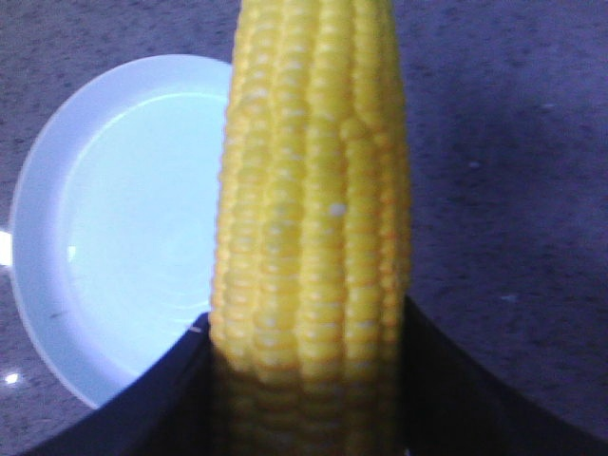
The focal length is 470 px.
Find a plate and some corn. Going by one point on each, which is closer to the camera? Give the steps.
Plate: pixel (112, 214), depth: about 25.9 cm
Corn: pixel (311, 275), depth: about 8.4 cm
Comparison: 8.4 < 25.9
Answer: corn
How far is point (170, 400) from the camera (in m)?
0.072
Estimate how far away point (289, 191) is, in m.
0.086
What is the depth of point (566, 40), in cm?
20.7
